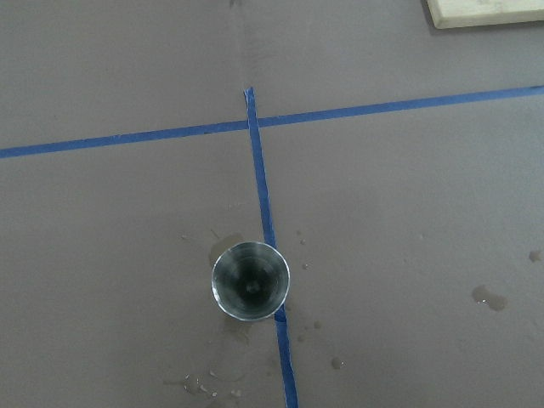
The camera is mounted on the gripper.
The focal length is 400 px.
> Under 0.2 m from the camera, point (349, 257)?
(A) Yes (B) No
(B) No
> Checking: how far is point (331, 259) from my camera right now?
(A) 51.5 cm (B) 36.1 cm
(B) 36.1 cm
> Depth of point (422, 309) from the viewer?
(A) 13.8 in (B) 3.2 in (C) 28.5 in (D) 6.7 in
(A) 13.8 in
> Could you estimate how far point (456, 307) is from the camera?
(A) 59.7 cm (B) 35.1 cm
(B) 35.1 cm
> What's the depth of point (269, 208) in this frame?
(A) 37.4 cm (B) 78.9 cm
(A) 37.4 cm
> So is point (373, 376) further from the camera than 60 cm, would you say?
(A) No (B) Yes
(A) No
